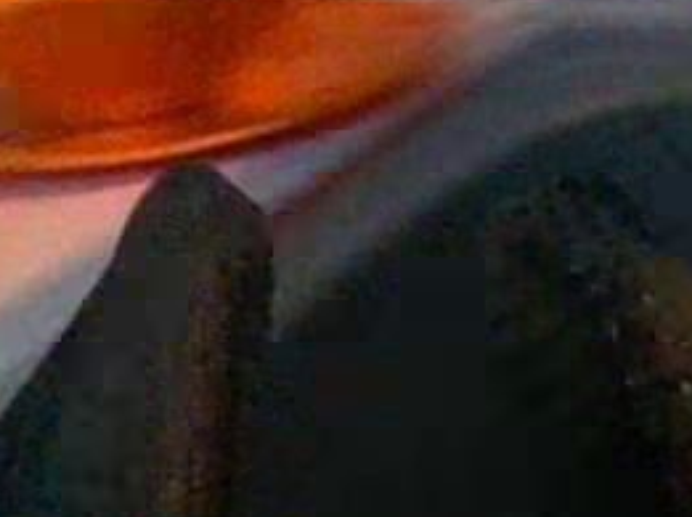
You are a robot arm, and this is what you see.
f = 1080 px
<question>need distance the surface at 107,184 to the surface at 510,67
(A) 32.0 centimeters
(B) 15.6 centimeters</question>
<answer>B</answer>
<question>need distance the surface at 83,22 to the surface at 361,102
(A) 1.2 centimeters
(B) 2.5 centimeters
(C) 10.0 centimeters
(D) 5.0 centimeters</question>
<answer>C</answer>
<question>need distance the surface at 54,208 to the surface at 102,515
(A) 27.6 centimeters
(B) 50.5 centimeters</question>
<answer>A</answer>
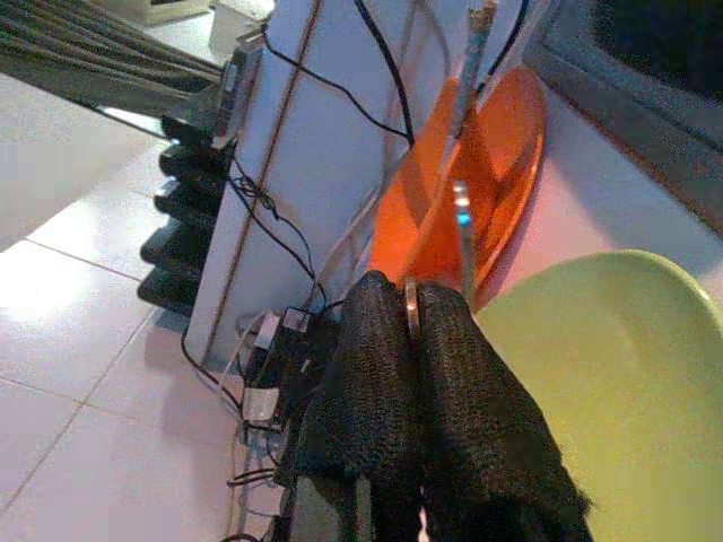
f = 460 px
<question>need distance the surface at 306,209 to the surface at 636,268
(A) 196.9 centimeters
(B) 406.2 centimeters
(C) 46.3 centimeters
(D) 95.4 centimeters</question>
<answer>C</answer>
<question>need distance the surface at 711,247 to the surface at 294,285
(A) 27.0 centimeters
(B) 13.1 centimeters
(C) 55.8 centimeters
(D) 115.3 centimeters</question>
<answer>C</answer>
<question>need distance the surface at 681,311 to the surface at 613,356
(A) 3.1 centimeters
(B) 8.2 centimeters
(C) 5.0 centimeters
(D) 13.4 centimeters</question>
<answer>A</answer>
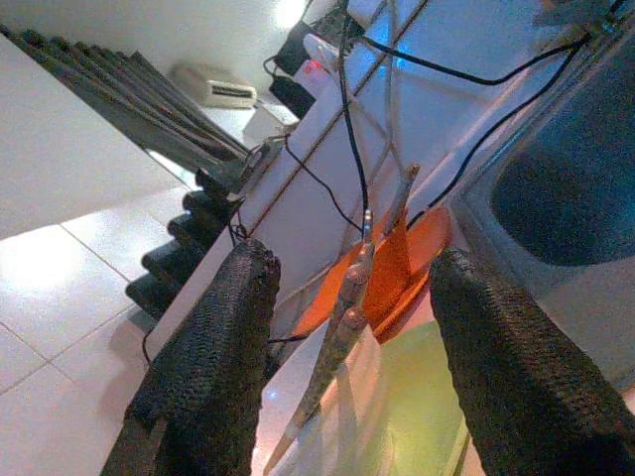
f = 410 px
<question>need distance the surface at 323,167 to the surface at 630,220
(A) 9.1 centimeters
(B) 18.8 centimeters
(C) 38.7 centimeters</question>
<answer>C</answer>
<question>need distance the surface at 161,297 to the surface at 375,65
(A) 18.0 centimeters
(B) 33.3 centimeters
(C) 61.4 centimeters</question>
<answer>C</answer>
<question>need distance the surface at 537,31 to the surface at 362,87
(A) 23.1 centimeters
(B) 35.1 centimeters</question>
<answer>A</answer>
